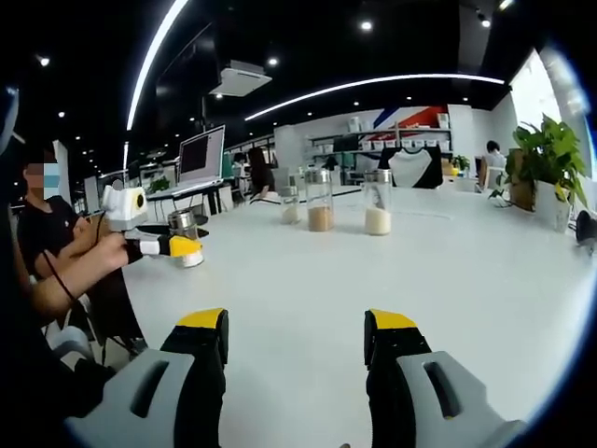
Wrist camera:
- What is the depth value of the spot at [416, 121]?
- The camera is separated from the spot at [416, 121] by 375.9 centimetres.
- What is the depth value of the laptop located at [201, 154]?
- The camera is separated from the laptop located at [201, 154] by 79.0 centimetres.
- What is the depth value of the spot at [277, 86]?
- The camera is separated from the spot at [277, 86] by 352.1 centimetres.
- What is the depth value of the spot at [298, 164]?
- The camera is separated from the spot at [298, 164] by 615.8 centimetres.
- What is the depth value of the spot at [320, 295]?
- The camera is separated from the spot at [320, 295] by 20.2 centimetres.
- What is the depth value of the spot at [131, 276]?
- The camera is separated from the spot at [131, 276] by 25.0 centimetres.
